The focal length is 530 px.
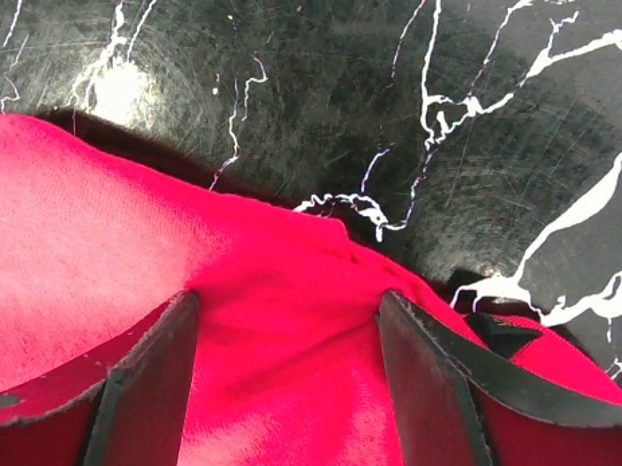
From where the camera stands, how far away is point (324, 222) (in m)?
0.148

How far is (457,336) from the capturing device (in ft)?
0.353

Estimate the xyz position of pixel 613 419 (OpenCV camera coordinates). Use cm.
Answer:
(3.7, 2.3, 6.5)

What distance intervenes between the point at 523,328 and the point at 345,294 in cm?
5.6

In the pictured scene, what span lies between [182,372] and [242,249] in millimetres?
34

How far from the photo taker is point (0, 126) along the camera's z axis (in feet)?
0.445

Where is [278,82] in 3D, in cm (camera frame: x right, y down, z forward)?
(-0.9, -4.0, 14.0)

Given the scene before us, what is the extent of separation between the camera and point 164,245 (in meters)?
0.139

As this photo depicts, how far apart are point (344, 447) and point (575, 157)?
0.336 feet

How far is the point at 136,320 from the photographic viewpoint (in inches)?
5.89

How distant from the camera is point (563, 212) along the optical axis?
0.146m

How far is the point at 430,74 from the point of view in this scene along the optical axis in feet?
0.450

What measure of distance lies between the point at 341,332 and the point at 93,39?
10.5 cm

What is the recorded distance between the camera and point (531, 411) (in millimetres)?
68

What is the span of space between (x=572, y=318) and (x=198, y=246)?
0.109 metres

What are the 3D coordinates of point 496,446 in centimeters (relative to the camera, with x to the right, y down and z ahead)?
(2.4, 2.8, 6.8)

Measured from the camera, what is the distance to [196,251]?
0.138 metres
